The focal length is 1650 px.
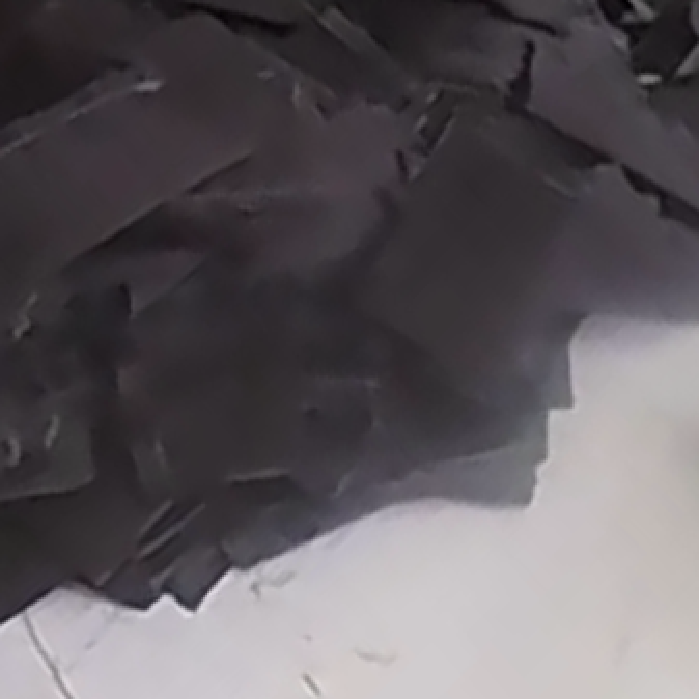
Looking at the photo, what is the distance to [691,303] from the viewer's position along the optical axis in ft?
2.028

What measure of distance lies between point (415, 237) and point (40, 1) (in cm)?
15.7

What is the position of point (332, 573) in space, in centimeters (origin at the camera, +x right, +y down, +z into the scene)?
(-0.5, 7.2, 53.6)

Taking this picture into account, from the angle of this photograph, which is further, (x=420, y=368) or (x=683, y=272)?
(x=683, y=272)

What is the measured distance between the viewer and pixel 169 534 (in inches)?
20.04

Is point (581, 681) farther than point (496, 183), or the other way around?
point (496, 183)

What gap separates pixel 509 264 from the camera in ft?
1.941

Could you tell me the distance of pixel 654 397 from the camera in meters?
0.588

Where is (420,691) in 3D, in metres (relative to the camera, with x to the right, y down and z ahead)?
(0.022, 0.104, 0.511)

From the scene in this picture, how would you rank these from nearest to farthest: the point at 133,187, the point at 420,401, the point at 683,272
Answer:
the point at 133,187 → the point at 420,401 → the point at 683,272

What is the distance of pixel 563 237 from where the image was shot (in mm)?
609

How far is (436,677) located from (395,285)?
13.1cm

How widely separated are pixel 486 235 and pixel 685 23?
228mm

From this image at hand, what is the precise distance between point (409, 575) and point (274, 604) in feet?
0.146

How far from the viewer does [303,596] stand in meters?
0.530

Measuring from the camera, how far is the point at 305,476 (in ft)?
1.757

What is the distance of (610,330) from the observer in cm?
60.1

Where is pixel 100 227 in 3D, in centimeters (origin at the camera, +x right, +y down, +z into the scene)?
(-7.4, -3.7, 49.4)

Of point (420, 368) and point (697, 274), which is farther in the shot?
point (697, 274)

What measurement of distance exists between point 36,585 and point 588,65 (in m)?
0.318

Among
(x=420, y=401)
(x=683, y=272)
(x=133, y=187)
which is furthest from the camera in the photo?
(x=683, y=272)

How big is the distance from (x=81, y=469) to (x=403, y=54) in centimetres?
21.8

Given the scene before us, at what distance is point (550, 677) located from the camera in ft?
1.692
